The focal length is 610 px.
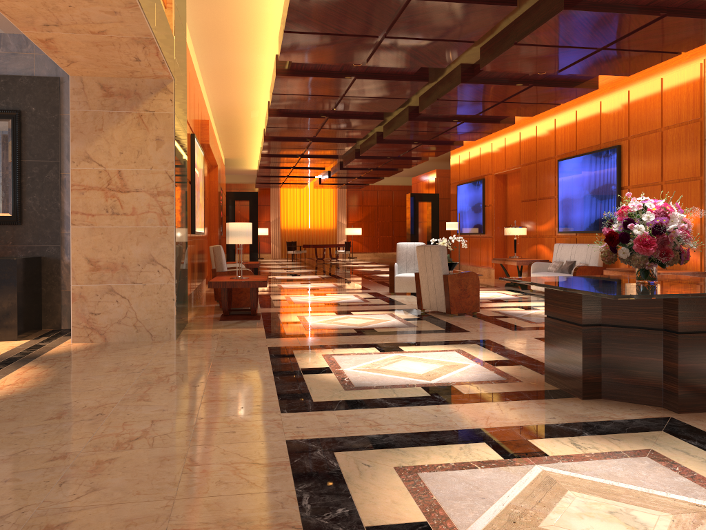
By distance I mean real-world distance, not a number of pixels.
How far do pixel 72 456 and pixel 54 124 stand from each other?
5.28 m

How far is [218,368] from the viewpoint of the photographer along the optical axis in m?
5.03

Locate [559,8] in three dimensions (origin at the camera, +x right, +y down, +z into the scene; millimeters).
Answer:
(2035, -2284, 6022)

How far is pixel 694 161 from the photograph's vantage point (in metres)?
8.46

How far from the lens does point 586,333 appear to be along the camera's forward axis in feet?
13.2

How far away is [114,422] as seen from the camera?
358 centimetres

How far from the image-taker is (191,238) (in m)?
9.11

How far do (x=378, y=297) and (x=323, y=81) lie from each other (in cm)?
409

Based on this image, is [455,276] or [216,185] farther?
[216,185]

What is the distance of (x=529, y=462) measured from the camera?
292 cm

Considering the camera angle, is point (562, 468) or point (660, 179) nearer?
point (562, 468)

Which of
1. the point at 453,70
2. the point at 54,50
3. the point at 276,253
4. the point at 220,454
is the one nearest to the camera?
the point at 220,454

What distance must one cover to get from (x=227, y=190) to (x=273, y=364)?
2597 cm

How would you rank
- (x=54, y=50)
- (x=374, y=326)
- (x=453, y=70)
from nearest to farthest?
1. (x=54, y=50)
2. (x=374, y=326)
3. (x=453, y=70)

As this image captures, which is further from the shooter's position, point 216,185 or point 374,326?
point 216,185

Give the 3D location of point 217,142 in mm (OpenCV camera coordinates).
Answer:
(-4051, -2928, 18266)

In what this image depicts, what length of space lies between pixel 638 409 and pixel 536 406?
2.01 ft

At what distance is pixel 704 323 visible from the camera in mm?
3738

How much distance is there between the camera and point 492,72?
8.55 meters

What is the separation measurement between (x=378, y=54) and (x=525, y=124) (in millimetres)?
7190

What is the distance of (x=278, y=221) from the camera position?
30601 millimetres

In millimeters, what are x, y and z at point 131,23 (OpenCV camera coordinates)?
(-1715, -1676, 4728)

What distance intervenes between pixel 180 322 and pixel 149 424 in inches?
133
